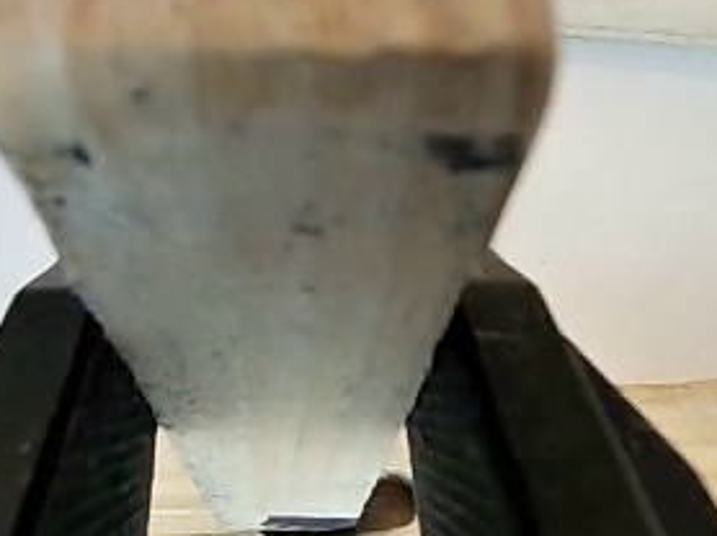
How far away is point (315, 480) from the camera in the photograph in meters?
0.100

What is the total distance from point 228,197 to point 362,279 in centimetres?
1.2

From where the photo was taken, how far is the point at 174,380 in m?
0.070

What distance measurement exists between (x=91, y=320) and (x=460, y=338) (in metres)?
0.033

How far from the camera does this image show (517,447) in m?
0.063

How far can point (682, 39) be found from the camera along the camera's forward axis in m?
0.207

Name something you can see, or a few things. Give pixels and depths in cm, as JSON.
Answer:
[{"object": "short crossbar", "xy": [264, 179], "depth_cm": 5.1}]

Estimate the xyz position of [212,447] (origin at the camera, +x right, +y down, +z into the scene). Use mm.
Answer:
(-16, 20, 87)

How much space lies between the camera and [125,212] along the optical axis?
0.051 m

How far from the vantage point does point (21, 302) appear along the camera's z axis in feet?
0.227

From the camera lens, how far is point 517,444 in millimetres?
63

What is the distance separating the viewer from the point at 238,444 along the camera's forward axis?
86 millimetres

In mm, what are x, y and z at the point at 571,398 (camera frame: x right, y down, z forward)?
(17, 10, 66)
